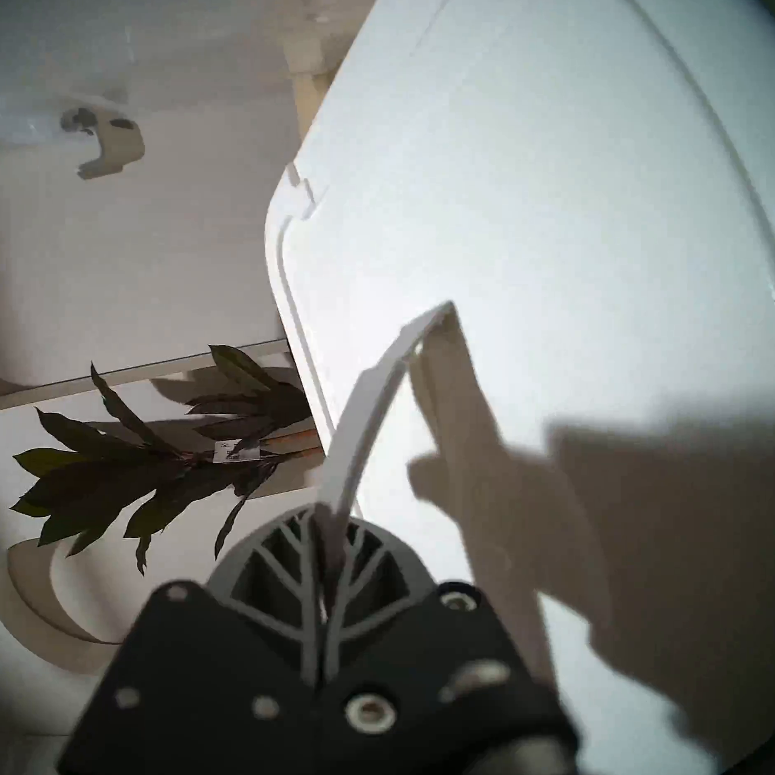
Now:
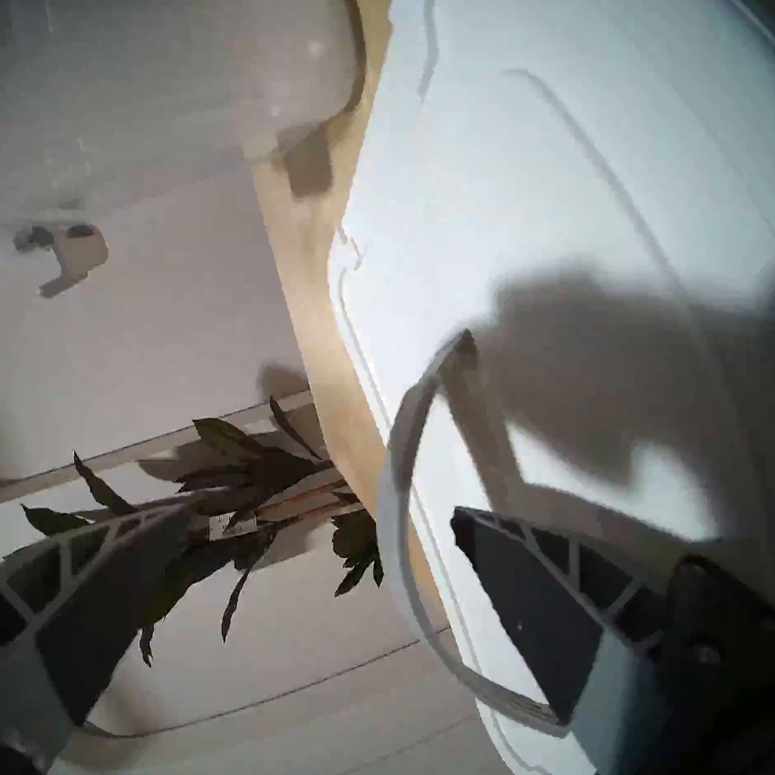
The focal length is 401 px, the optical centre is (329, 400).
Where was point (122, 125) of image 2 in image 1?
[172, 15]
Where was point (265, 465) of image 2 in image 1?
[275, 398]
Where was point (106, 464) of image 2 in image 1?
[122, 380]
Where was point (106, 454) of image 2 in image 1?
[122, 370]
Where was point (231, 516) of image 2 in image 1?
[237, 443]
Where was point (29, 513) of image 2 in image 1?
[43, 417]
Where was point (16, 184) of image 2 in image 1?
[67, 61]
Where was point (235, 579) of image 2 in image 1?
[232, 503]
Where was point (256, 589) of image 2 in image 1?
[251, 515]
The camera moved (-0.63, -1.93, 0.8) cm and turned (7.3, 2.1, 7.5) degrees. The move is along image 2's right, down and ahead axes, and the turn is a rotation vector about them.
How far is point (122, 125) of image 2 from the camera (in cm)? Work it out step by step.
Same point in image 1: (172, 15)
Lens distortion: too large to triangulate
Depth ~ 12.1 cm
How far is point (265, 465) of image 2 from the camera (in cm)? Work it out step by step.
Same point in image 1: (275, 398)
Lens distortion: small
Corrected for the turn = (275, 398) rotated by (-7.3, -2.1, -7.5) degrees = (263, 458)
Disparity in y = 458 - 465 = -7 px, too small to triangulate
Depth ~ 105.2 cm
